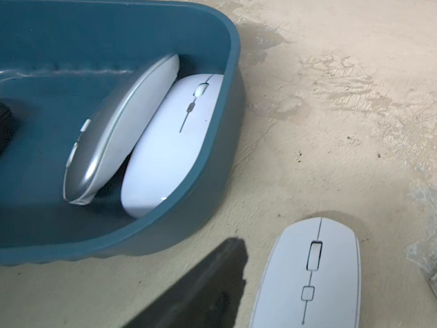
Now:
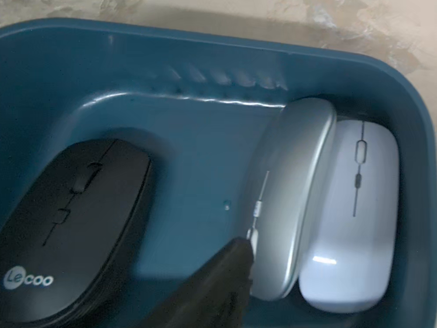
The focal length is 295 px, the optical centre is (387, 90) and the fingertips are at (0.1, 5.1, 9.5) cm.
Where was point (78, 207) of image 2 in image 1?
out of view
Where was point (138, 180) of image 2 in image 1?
out of view
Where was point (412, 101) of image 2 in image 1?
[228, 33]
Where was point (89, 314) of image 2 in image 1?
out of view
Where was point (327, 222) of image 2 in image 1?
[153, 138]
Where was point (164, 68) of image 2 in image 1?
[38, 40]
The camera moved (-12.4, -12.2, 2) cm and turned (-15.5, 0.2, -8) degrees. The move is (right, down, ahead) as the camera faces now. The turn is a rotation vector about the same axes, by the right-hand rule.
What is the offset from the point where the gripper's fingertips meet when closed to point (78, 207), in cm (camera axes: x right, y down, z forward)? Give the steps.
Match in image 1: out of view, so can't triangulate
Depth by eye ≈ 15.9 cm
Right of the camera ≈ -16.7 cm
Down from the camera ≈ 5.9 cm
From the fingertips = (right, down, depth) − fingertips = (-16.7, 5.9, 15.9) − (0.1, 5.1, 9.5) = (-16.8, 0.8, 6.4) cm
Between the fingers? no
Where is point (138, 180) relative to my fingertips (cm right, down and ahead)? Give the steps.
Match in image 1: out of view, so can't triangulate
Depth by eye ≈ 17.4 cm
Right of the camera ≈ -14.8 cm
Down from the camera ≈ 5.0 cm
From the fingertips = (right, down, depth) − fingertips = (-14.8, 5.0, 17.4) − (0.1, 5.1, 9.5) = (-14.9, -0.1, 7.9) cm
Between the fingers? no
